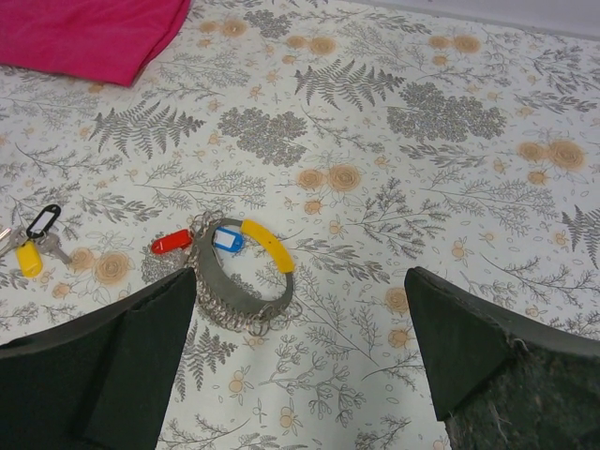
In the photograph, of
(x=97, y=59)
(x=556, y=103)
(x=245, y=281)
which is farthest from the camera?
(x=97, y=59)

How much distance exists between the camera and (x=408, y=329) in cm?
37.2

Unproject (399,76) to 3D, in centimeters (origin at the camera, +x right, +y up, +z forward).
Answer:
(13.8, 21.8, 52.1)

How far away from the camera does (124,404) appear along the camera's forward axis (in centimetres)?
9.1

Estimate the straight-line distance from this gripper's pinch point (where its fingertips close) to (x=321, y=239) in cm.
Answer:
26.8

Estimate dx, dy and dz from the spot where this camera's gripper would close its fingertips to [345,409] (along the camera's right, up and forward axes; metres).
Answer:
(0.040, -0.150, 0.193)

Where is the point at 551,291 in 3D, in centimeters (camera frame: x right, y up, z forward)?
(26.2, -6.5, 38.3)

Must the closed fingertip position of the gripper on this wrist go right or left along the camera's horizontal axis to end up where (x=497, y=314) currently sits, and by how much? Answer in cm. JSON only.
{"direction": "right", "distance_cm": 5.1}

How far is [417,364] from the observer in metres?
0.357

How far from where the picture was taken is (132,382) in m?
0.095

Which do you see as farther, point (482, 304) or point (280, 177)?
point (280, 177)

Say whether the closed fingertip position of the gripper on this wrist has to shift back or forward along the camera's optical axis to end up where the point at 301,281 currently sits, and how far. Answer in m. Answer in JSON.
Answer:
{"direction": "forward", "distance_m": 0.247}

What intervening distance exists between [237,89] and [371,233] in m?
0.285

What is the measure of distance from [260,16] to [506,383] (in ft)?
2.109

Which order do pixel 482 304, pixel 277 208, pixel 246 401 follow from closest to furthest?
pixel 482 304, pixel 246 401, pixel 277 208

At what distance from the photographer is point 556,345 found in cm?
7.1

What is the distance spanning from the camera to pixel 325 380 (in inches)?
13.93

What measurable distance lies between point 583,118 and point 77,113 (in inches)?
27.14

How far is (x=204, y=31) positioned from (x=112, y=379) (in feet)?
2.008

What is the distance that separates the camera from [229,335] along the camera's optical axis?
1.231 ft

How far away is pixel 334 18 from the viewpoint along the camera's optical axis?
1.901 feet

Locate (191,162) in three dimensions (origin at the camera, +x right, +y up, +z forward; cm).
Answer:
(-14.2, 8.5, 46.8)

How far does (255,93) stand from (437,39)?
289mm

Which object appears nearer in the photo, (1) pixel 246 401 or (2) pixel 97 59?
(1) pixel 246 401

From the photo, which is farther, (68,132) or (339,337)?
(68,132)

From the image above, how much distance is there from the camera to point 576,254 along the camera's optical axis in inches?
15.72

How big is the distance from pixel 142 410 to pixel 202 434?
280mm
